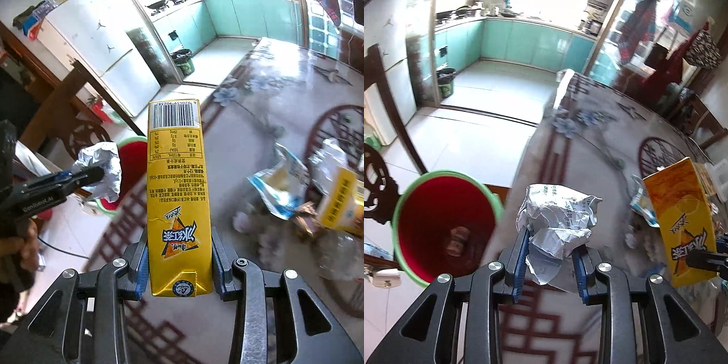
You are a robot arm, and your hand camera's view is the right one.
The point at (542,75) sits 209.2cm from the camera.
The distance from the camera to the point at (598,229) is 26.0cm.
The depth of the point at (501,105) is 152.4cm.
The photo places the point at (457,69) at a depth of 169.0cm.
The distance from the camera to the point at (692,133) is 76.2cm.
Straight-line distance, the point at (493,208) to the point at (692,133): 116.5cm.
Comparing the point at (493,208) and the point at (577,328), the more distant object is the point at (493,208).
